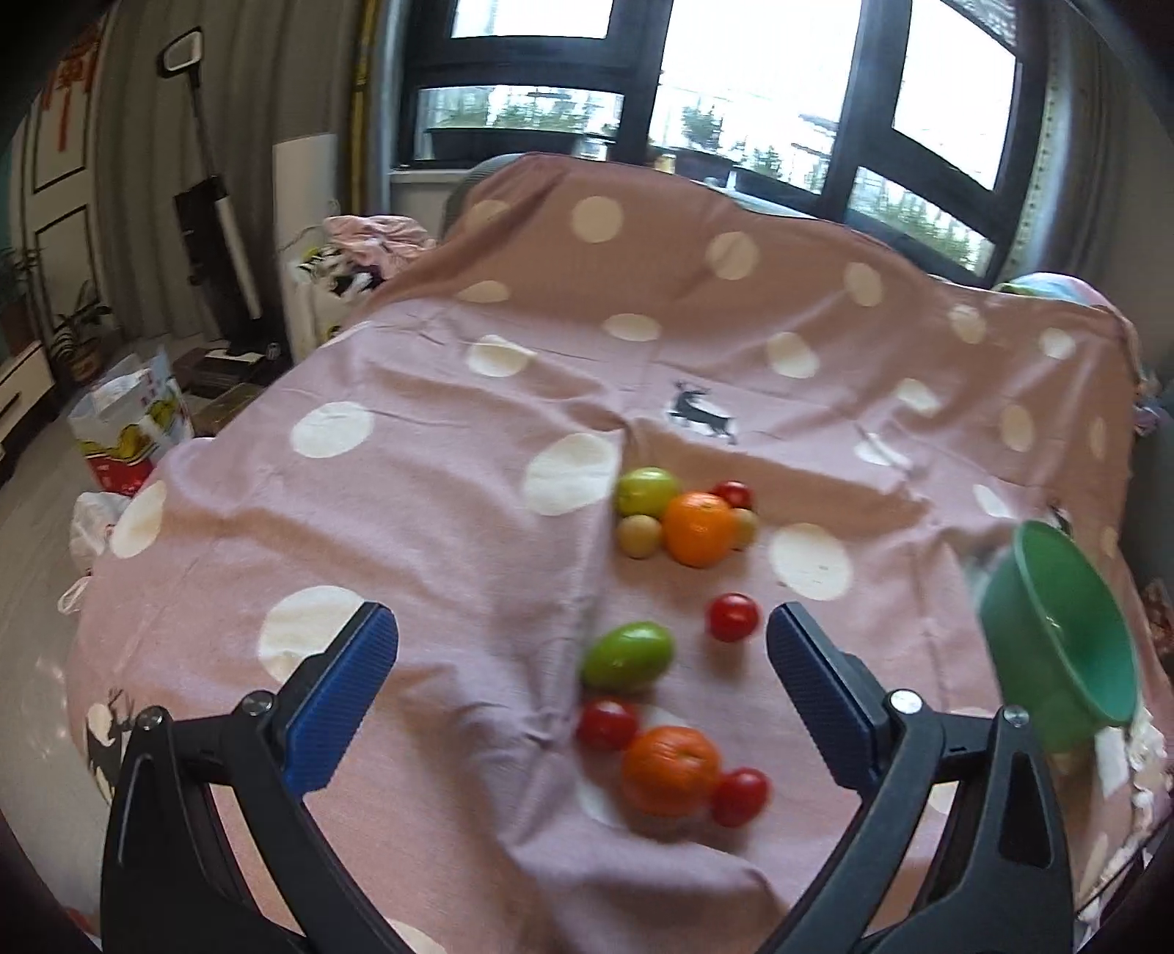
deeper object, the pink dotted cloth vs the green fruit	the pink dotted cloth
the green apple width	42 millimetres
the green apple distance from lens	277 millimetres
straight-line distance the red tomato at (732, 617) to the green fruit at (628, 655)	65 millimetres
